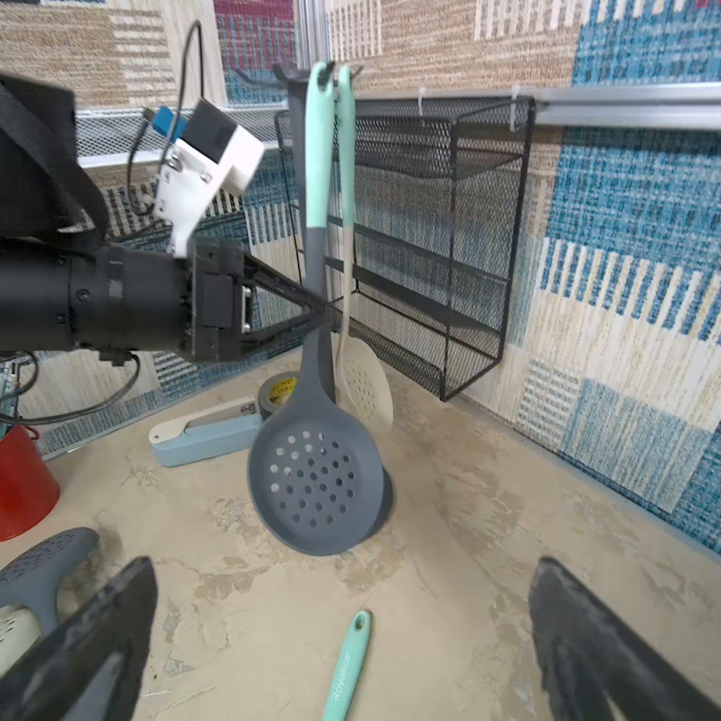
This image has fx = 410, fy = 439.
fingertips → the cream skimmer at (364,381):
0.31m
fingers to the teal handle at (346,667) forward along the tool axis:
0.13m
the grey skimmer at (315,480) lateral position vs fingertips:
0.03m left
gripper advance needed to reach the grey skimmer at (315,480):
0.19m
offset from gripper axis to the teal handle at (346,667):
0.00m left; 0.28m down
